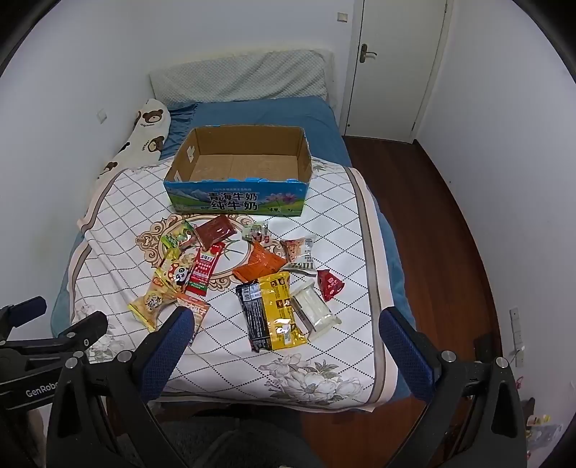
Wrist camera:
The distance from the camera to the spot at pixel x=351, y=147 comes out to 221 cm.
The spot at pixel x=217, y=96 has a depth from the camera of 150 cm.
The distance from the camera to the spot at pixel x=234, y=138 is 70 cm.
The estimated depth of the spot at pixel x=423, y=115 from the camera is 173 cm.
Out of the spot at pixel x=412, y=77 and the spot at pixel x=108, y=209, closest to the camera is the spot at pixel x=108, y=209.
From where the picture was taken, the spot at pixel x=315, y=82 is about 151 cm away.
